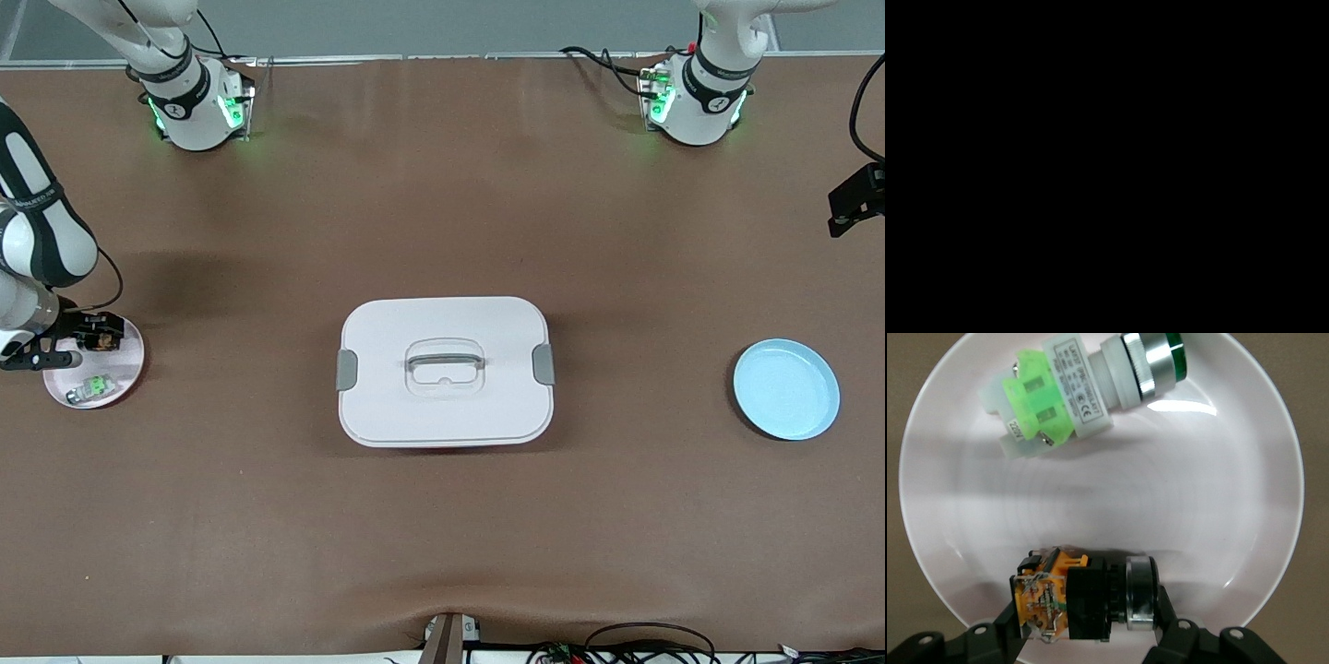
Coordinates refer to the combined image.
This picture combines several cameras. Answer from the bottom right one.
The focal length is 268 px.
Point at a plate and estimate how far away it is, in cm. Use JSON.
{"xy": [1218, 506], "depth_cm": 13.3}
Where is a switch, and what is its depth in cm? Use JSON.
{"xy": [1073, 599], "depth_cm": 11.9}
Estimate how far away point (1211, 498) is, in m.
0.133
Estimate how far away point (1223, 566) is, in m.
0.139
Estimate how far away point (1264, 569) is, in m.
0.128
